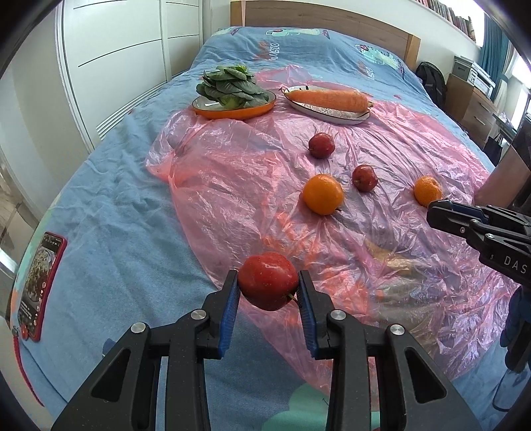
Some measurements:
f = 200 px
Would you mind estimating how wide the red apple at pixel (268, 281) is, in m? about 0.032 m
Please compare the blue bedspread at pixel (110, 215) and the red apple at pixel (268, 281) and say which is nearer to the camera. the red apple
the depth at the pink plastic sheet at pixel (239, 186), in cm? about 20.1 cm
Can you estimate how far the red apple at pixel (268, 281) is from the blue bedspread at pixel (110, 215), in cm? about 21.7 cm
